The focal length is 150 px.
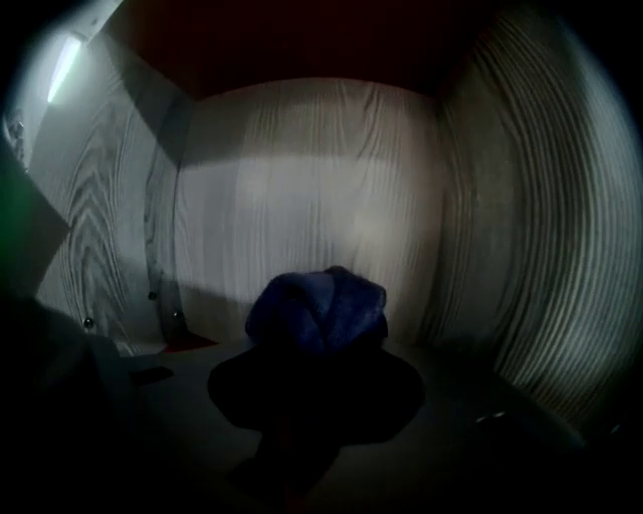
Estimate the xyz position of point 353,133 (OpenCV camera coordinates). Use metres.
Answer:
(0.025, -0.093, 0.096)

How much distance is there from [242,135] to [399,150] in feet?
0.422

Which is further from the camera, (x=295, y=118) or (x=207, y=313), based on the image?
(x=207, y=313)

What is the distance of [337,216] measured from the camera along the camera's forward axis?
4.23 inches

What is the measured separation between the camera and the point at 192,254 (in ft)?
0.394

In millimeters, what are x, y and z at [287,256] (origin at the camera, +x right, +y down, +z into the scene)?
(-25, 1, 115)

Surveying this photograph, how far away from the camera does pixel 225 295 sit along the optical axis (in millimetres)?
124

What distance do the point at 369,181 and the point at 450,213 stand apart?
6.6cm

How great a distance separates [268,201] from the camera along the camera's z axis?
0.109m

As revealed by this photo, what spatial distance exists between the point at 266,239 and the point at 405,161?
0.123 metres

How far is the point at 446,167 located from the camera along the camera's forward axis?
88mm

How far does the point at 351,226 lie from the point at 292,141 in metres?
0.080

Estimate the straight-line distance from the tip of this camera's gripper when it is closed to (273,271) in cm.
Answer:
5.1

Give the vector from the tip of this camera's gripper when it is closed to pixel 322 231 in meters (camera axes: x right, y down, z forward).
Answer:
(0.008, -0.071, 0.003)

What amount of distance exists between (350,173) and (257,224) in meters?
0.080

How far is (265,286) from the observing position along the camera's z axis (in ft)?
0.393

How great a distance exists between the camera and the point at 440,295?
0.101 meters

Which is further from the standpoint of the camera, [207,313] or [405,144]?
[207,313]

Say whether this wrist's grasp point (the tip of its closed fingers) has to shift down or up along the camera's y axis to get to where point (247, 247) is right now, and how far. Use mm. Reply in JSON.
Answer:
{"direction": "up", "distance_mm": 59}

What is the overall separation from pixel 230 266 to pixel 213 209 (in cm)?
5.2

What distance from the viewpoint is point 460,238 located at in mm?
83

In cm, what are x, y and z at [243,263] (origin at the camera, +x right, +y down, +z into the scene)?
(-6.3, 0.7, 11.8)

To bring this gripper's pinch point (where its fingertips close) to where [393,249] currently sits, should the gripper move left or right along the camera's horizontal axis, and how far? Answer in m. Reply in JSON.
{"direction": "right", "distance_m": 0.062}

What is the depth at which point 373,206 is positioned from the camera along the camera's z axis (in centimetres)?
10.4
